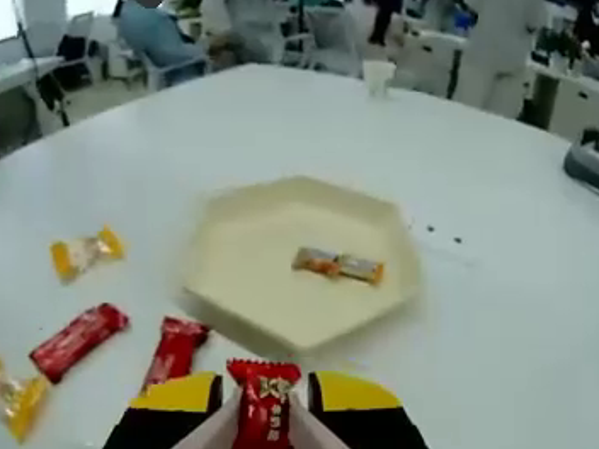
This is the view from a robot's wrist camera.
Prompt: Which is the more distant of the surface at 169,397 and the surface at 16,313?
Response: surface at 16,313

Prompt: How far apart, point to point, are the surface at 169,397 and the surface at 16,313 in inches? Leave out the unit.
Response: 10.8

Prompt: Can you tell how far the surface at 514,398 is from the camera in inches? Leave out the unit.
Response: 8.4

